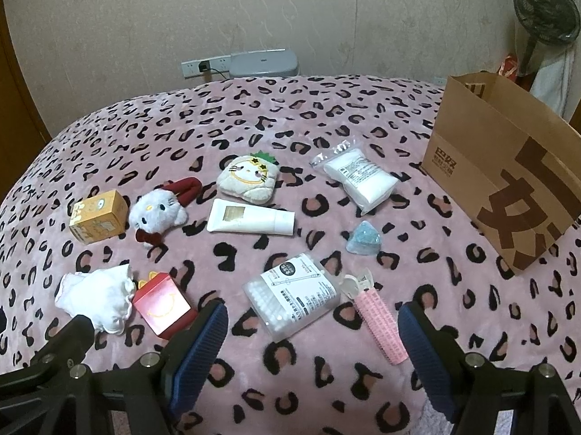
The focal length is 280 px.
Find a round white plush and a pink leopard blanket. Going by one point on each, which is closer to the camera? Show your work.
Round white plush: at (248, 179), depth ≈ 33.9 cm
Pink leopard blanket: at (308, 411), depth ≈ 21.6 cm
Comparison: 21.6 < 33.9
Answer: pink leopard blanket
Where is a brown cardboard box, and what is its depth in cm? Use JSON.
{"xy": [519, 170], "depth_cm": 24.0}
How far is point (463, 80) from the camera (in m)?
0.285
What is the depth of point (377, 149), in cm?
42.0
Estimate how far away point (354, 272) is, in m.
0.304
